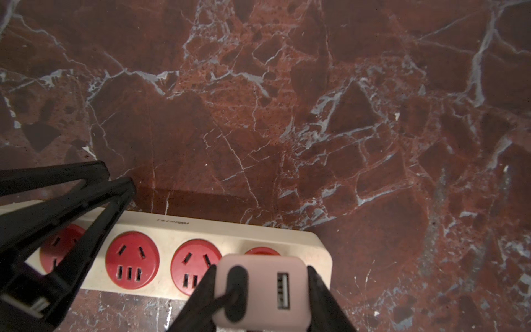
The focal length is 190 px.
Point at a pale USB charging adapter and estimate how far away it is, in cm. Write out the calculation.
Position in the image: (270, 279)
Edges: (214, 290), (308, 294)
Size in pixels = √((308 - 214)² + (294 - 290)²) = 94 px
Real size ≈ 3.9 cm
Distance = focal length × real size / size in pixels = 190 × 3.9 / 94 = 7.9 cm
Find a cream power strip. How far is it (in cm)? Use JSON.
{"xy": [146, 238], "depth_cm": 12.9}
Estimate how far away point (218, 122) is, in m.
0.158
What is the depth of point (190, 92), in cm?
15.8
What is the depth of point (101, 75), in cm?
15.7
